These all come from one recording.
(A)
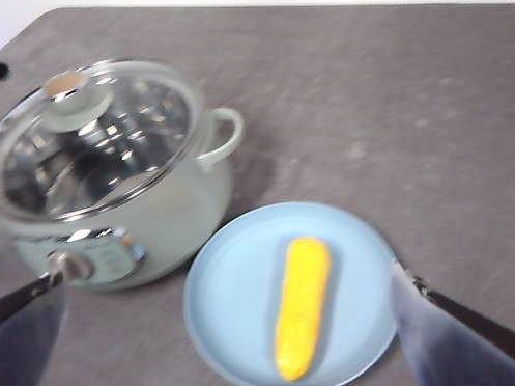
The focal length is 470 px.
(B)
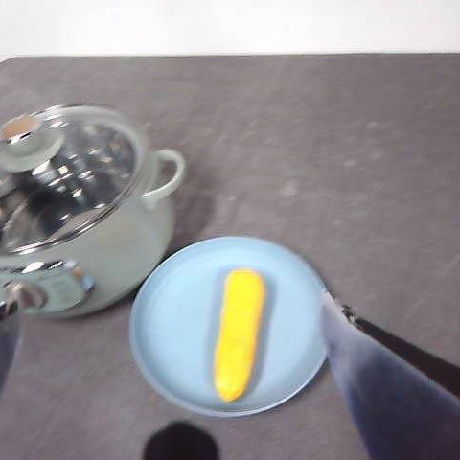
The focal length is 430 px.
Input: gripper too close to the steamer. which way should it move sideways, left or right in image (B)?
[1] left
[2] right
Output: 2
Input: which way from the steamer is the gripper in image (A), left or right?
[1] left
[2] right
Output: 2
